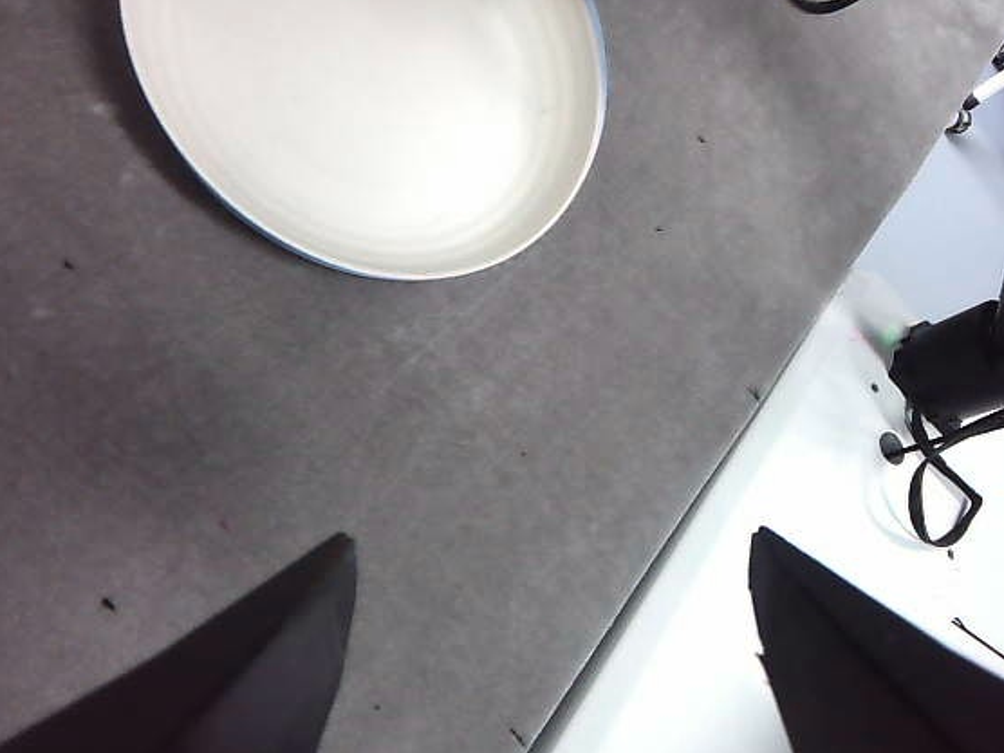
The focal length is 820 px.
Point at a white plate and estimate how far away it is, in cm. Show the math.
Pixel: (383, 89)
Opposite edges: (148, 101), (604, 101)
Span in pixels = 604 - 148 = 456 px
True span ~ 21.9 cm
Distance = focal length * true span / span in pixels = 820 * 21.9 / 456 = 39.4 cm
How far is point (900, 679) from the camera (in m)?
0.080
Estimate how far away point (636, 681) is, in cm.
35.9
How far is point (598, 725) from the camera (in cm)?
34.4
